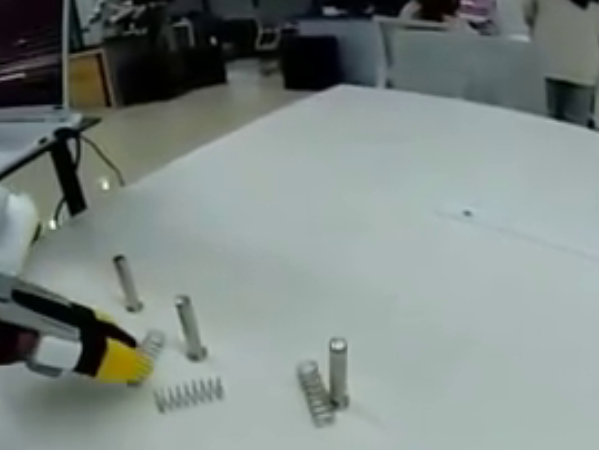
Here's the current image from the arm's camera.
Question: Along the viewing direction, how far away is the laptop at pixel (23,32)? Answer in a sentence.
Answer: Seen from the camera, the laptop at pixel (23,32) lies at a depth of 53.0 cm.

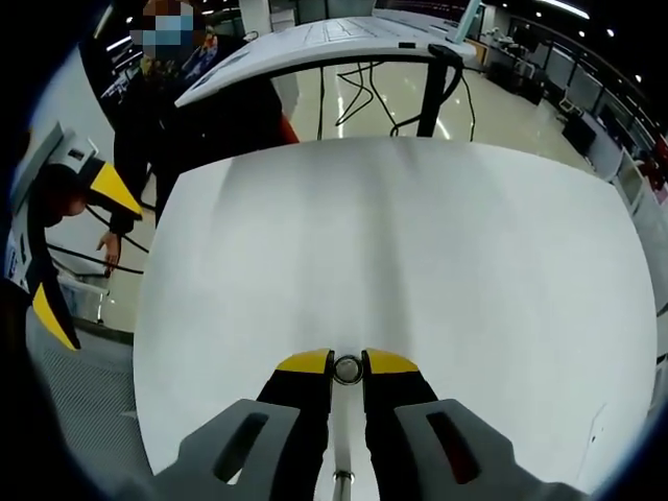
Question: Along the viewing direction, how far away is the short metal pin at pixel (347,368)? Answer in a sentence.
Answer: Seen from the camera, the short metal pin at pixel (347,368) lies at a depth of 10.7 cm.

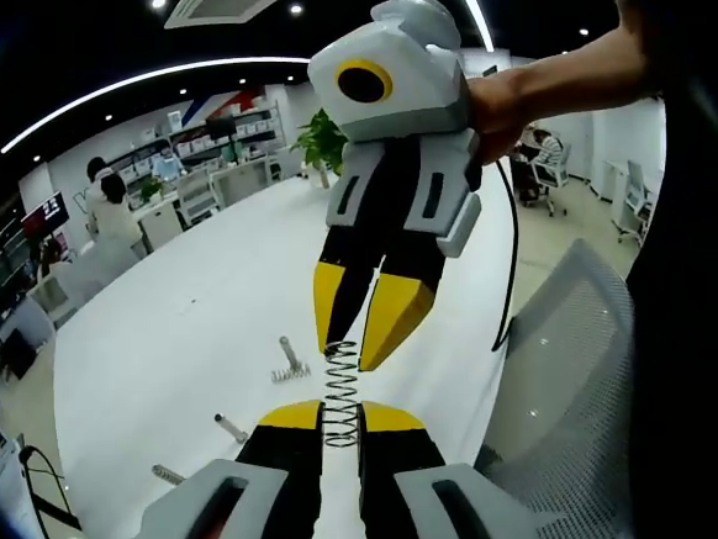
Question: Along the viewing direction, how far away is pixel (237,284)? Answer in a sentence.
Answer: Seen from the camera, pixel (237,284) lies at a depth of 52.6 cm.

